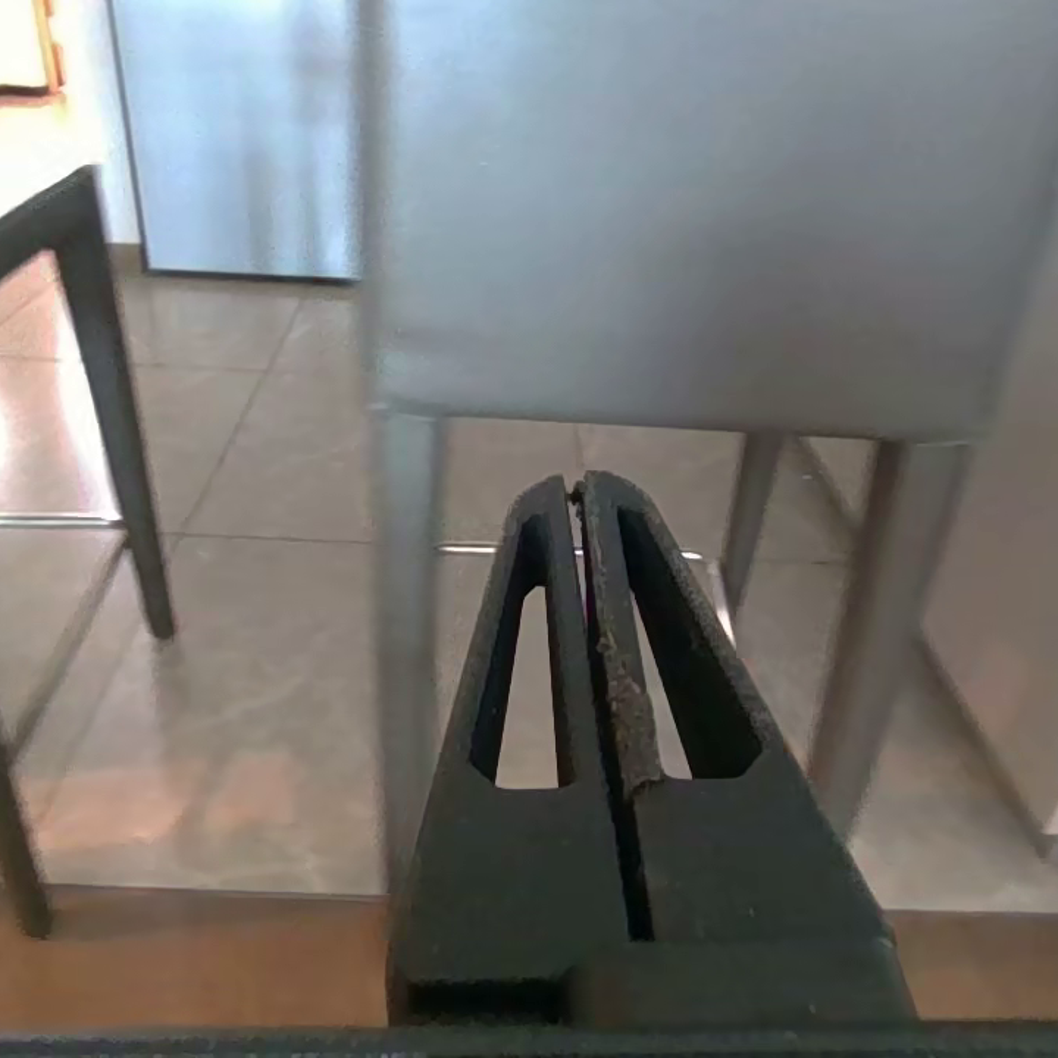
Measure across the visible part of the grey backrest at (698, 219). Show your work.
True span ≈ 36.0 cm
Opposite edges: (366, 219), (1046, 219)
Span in the image = 1046 - 366 = 680 px
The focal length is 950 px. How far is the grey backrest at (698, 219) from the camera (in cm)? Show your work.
Distance from the camera = focal length * true span / span in the image = 950 * 36.0 / 680 = 50.3 cm
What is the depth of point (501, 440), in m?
1.70
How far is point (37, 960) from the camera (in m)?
0.82
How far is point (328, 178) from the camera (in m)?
2.21
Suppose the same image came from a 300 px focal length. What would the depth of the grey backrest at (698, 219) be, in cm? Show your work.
Distance from the camera = focal length * true span / span in the image = 300 * 36.0 / 680 = 15.9 cm
